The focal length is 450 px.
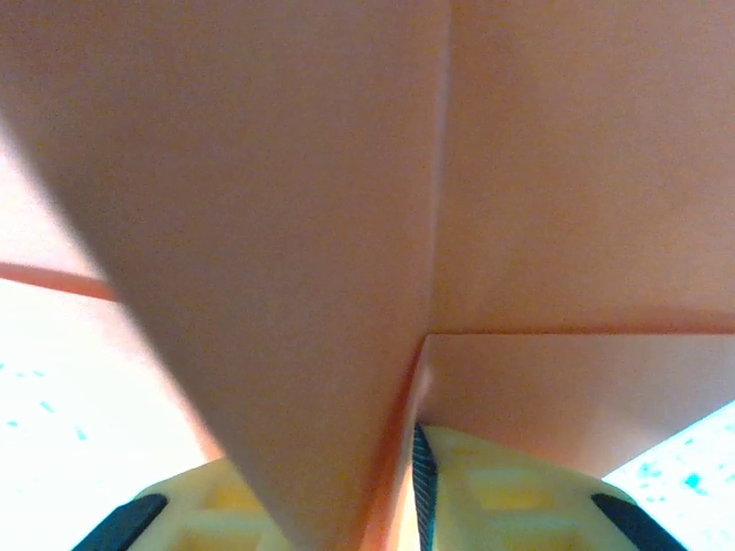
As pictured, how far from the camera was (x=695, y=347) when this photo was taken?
82 millimetres

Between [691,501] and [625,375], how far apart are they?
40mm

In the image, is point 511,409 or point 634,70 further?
point 511,409

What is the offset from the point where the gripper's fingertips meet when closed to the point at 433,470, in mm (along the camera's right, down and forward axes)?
(9, -4, -20)

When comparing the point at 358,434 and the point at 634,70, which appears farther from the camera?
the point at 358,434

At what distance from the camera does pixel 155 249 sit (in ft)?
0.239

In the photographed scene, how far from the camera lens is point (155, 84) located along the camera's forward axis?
2.46 inches

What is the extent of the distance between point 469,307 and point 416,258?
1.4cm

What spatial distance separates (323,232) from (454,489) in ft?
0.143

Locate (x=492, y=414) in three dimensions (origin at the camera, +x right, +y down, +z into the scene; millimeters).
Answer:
(25, 27, 91)

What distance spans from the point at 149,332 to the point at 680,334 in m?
0.097

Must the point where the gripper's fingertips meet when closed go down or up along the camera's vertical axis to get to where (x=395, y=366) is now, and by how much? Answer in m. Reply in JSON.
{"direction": "up", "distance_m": 0.019}

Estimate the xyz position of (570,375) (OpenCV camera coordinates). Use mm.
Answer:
(38, 18, 85)

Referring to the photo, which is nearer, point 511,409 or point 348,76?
point 348,76

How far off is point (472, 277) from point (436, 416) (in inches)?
1.24

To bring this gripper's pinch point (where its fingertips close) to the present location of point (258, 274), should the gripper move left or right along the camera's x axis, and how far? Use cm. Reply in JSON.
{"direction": "left", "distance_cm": 2.0}

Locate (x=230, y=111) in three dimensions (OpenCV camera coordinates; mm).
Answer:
(-20, -24, 65)

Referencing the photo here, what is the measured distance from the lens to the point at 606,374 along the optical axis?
0.278ft

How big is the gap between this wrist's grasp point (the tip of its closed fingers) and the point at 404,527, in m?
0.024

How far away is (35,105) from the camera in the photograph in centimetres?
6.5

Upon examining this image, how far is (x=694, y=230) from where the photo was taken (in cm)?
7.3

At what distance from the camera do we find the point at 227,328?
2.98 inches

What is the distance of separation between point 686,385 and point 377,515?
67mm

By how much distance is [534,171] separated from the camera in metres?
0.070

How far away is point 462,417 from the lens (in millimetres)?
92
